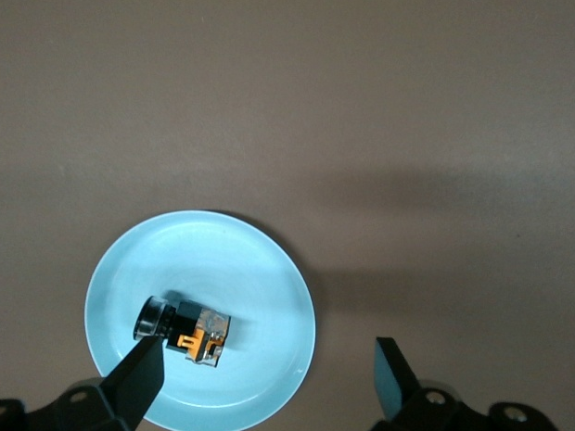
Operator: How far does the camera sit from point (252, 154)? Tell me briefly.
Robot: I'd estimate 0.284 m.
Operator: How far does the camera sit from point (548, 348)? Tell me briefly.
Robot: I'd estimate 0.282 m.
Operator: How far does the camera sit from point (322, 382)? Tell me briefly.
Robot: I'd estimate 0.299 m.
